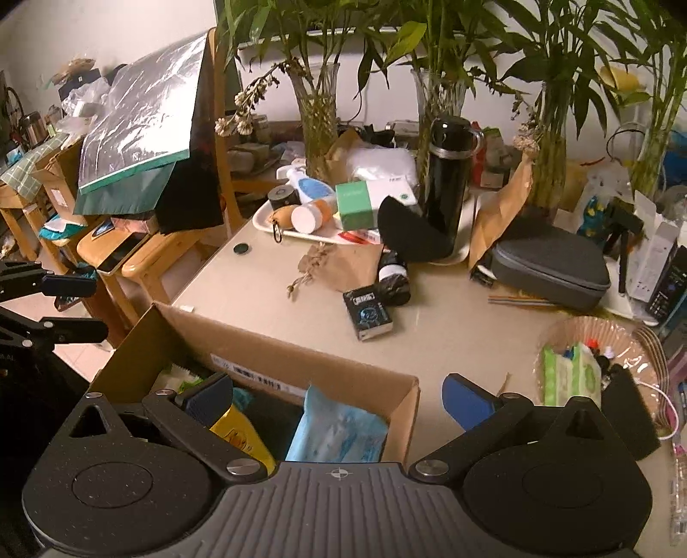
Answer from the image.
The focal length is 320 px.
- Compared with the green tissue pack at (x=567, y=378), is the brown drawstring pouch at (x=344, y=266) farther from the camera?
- yes
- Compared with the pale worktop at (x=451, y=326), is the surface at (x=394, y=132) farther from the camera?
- yes
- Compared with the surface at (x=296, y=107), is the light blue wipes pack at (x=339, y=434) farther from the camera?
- no
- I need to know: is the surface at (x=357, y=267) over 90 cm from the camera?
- no
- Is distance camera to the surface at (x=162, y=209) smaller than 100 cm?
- yes
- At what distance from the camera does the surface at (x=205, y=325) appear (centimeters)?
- Estimated at 27.7 cm.
